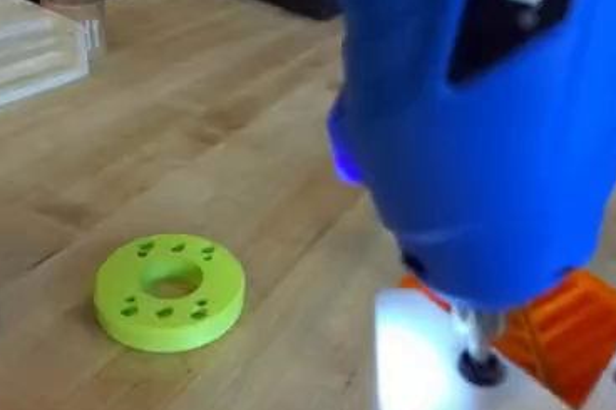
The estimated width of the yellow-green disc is 8.5 centimeters.
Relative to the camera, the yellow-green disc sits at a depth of 38.7 centimeters.
